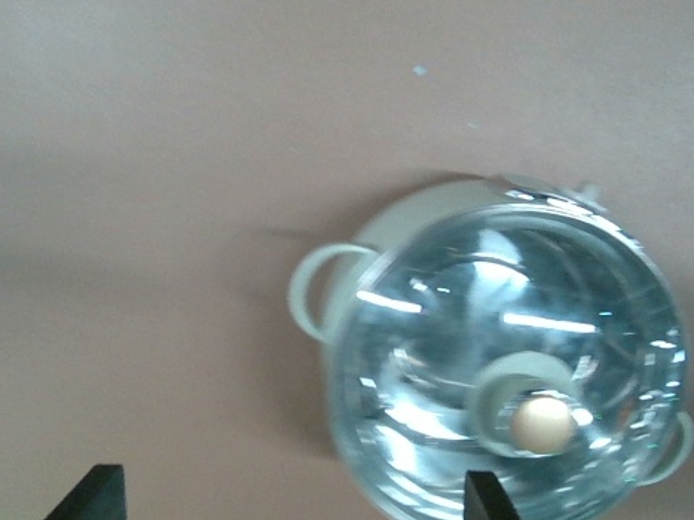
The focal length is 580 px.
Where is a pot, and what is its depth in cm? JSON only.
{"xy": [446, 351], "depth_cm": 45.5}
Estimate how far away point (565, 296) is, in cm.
42.1
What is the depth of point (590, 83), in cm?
46.4
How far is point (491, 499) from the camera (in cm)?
13.2
